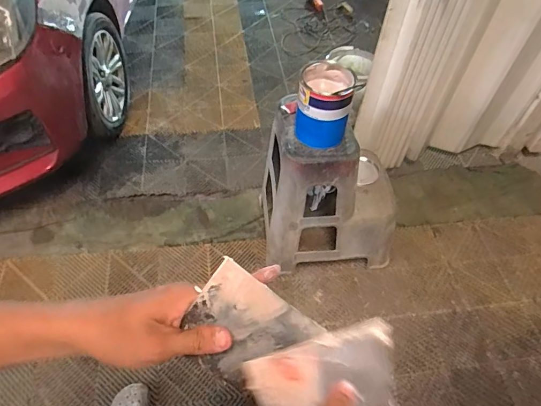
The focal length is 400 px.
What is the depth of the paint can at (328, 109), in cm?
122.6
